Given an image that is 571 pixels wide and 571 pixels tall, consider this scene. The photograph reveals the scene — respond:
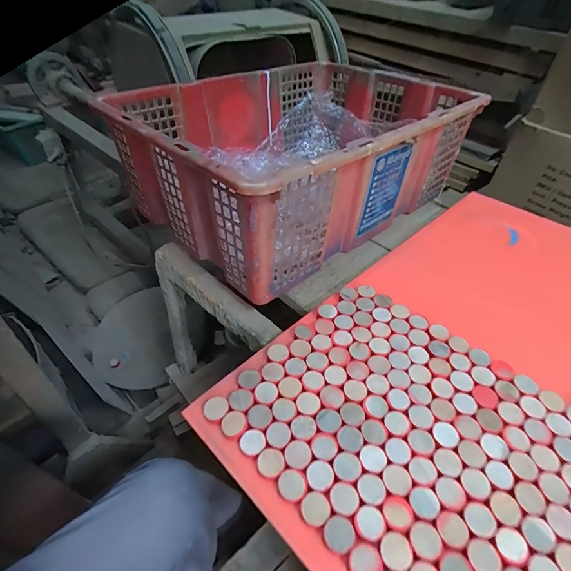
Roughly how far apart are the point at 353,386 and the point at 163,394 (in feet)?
2.470

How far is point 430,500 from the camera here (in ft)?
0.892

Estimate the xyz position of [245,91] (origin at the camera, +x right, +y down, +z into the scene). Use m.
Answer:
(-0.071, -0.343, 0.636)

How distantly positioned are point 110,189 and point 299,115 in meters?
1.170

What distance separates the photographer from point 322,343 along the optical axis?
14.83 inches

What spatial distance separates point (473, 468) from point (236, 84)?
63.8 centimetres

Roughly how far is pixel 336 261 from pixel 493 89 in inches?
54.38

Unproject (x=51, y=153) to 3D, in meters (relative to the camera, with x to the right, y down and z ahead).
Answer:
(-0.760, -0.431, 1.171)

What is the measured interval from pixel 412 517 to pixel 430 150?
1.521 feet

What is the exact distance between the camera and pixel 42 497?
57.4 cm

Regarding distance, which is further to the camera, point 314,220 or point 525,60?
point 525,60

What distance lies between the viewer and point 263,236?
0.355 metres

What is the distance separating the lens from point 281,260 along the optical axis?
403 millimetres

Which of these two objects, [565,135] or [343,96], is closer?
[343,96]

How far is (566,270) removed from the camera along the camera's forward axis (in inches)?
19.28

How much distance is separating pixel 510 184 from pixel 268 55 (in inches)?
29.60

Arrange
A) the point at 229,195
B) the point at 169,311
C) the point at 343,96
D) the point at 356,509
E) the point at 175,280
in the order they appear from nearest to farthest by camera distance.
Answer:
the point at 356,509 → the point at 229,195 → the point at 175,280 → the point at 169,311 → the point at 343,96

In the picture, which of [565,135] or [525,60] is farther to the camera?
[525,60]

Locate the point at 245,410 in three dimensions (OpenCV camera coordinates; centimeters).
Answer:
(-3.6, 11.2, 32.2)

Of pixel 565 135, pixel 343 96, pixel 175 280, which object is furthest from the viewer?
pixel 565 135

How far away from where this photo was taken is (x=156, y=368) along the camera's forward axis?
0.958m

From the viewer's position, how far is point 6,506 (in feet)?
1.788

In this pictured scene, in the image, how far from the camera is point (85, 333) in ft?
3.761
